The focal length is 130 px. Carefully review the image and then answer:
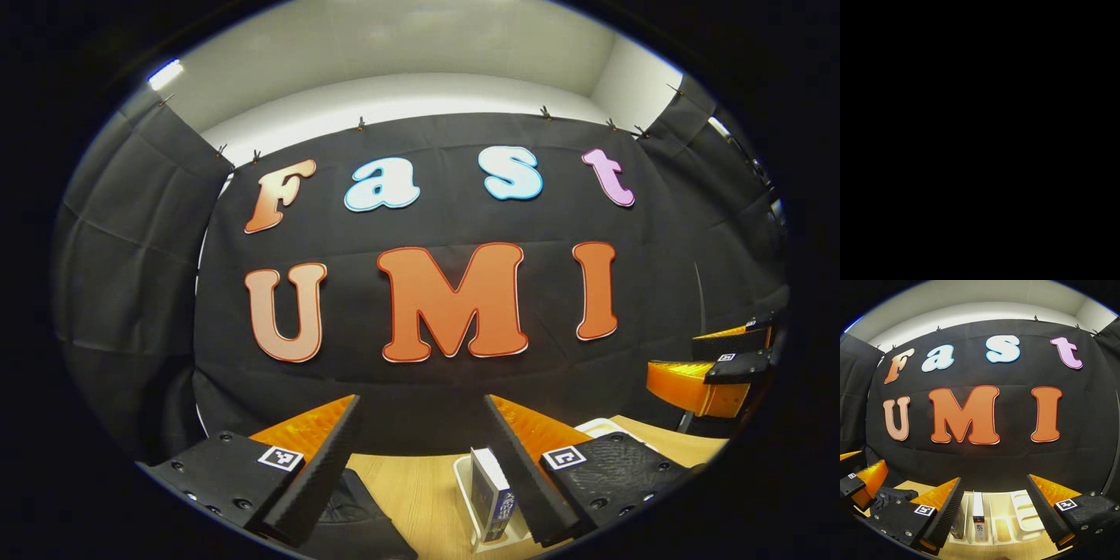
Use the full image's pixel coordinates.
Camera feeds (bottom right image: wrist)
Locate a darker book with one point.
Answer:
(958, 524)

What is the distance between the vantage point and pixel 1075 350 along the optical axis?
1.609ft

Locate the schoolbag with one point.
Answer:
(893,496)

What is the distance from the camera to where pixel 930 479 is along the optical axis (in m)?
0.691

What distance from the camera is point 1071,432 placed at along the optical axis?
1.719ft

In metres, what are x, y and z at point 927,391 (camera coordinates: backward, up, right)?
(-0.620, 0.175, -0.287)

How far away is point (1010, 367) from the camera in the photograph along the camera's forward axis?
0.554 m

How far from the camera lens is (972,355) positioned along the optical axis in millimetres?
592

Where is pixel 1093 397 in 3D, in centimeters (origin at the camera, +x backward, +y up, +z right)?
(-48.7, 15.9, 65.3)

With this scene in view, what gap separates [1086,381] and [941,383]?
2.697 feet

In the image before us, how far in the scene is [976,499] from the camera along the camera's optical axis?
0.302 metres

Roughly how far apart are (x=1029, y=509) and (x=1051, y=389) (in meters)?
0.589

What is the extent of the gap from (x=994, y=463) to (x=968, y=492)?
30.2 cm

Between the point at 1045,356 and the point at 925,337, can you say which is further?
the point at 925,337

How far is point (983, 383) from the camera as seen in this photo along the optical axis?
0.575 meters

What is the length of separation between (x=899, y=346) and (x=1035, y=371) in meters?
1.034

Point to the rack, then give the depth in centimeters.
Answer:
(1025, 513), 26.5 centimeters

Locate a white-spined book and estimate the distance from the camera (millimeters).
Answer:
[978,513], 226 millimeters

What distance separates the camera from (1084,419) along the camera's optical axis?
1.658 feet
